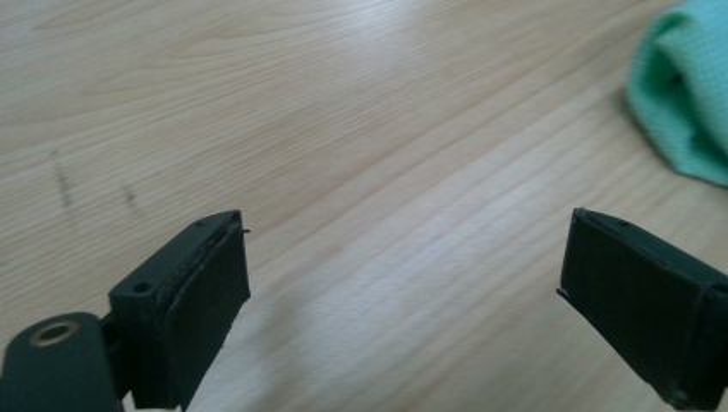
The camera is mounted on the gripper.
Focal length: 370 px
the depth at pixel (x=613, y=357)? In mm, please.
about 116 mm

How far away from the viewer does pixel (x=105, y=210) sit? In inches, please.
about 5.5 in

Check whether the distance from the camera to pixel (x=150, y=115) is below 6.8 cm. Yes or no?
no

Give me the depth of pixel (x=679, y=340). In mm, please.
about 63 mm

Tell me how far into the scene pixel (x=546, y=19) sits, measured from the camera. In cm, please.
about 18.6 cm

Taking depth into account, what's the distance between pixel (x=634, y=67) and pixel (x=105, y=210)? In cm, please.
about 21.3 cm

